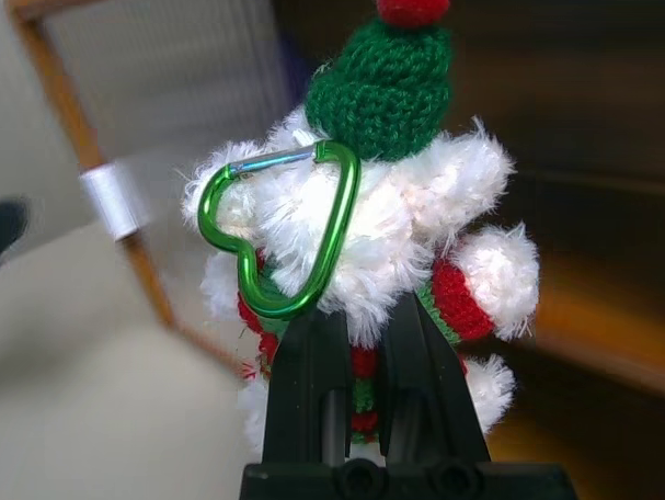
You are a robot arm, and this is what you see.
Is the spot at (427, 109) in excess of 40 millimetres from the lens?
Yes.

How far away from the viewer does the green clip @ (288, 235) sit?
Roughly 89 millimetres.

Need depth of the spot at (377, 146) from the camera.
Roughly 88 millimetres.

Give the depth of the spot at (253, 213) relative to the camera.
Roughly 96 millimetres.

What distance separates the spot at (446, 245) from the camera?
Roughly 100 millimetres.

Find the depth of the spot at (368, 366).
Roughly 88 millimetres.

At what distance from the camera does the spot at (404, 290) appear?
Roughly 91 millimetres.

